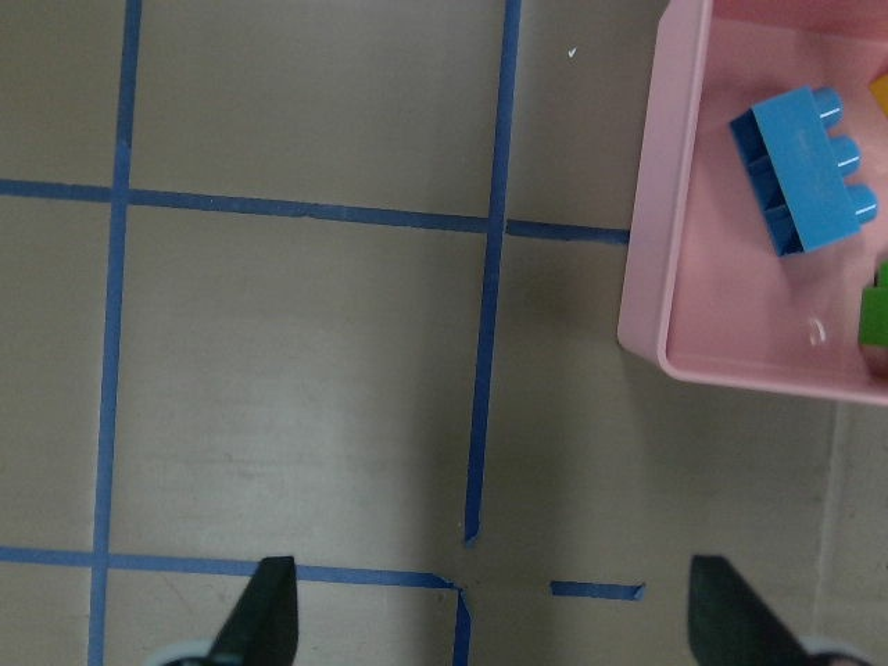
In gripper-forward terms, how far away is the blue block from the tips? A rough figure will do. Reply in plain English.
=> Depth-wise, along the approach, the blue block lies in front of the fingers by 244 mm.
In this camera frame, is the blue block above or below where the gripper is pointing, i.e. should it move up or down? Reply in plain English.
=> For the fingers to point right at the blue block, the wrist-cam view says move up.
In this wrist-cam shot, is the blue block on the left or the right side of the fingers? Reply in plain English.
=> The blue block lies to the gripper's right.
